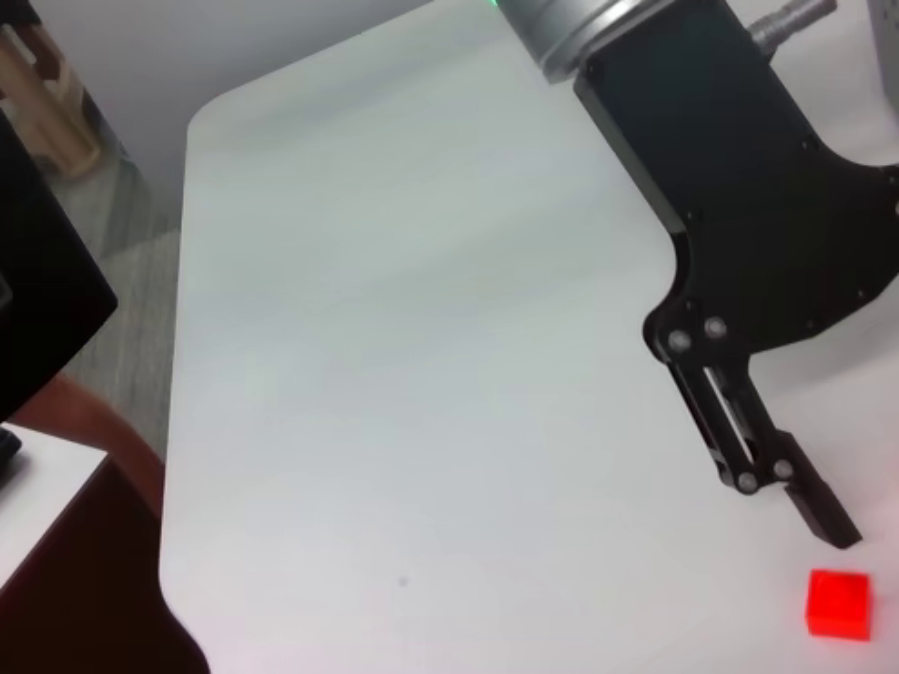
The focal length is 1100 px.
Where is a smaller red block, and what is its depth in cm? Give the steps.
Location: (838, 602)
Endpoints: (836, 637), (843, 570)
Span in the image = √((843 − 836)² + (637 − 570)²) = 67 px
Physical span ≈ 1.8 cm
Distance = focal length × physical span ÷ span in the image = 1100 × 1.8 ÷ 67 = 29.6 cm
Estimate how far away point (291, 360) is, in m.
0.485
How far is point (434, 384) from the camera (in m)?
0.438
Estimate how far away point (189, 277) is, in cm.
57.1
